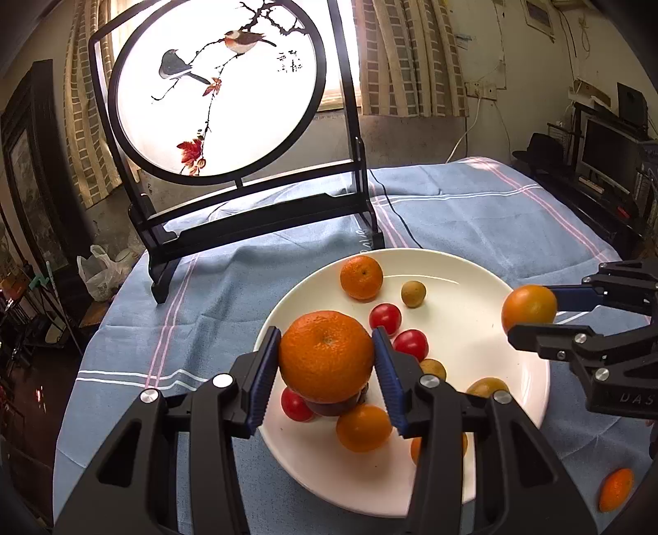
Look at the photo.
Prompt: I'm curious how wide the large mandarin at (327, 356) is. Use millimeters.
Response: I'd put it at 41 millimeters.

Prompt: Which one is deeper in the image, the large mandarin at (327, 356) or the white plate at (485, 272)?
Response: It would be the white plate.

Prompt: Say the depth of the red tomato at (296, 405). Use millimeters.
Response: Close to 162 millimeters.

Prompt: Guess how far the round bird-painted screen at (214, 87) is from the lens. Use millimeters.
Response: About 233 millimeters from the camera.

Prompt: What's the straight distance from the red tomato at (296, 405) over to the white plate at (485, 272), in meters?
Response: About 0.219 meters, straight-line.

